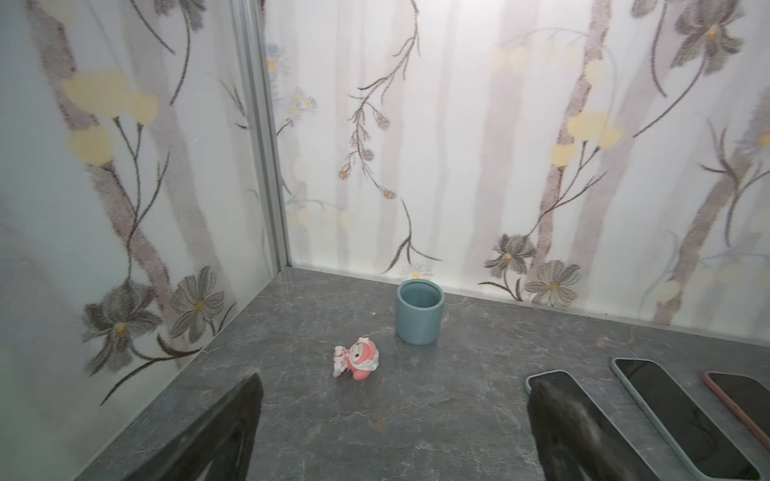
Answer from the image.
How wide is the teal cup, for grasping purposes? Tell me briefly.
It measures about 7.1 cm.
If I'm looking through this camera, how far away is the phone at (710, 455)? Tell me briefly.
That's 31.0 cm.
Find the distance between the teal cup at (418, 294) and the phone at (710, 455). Tell me briefly.
38.4 cm or so.
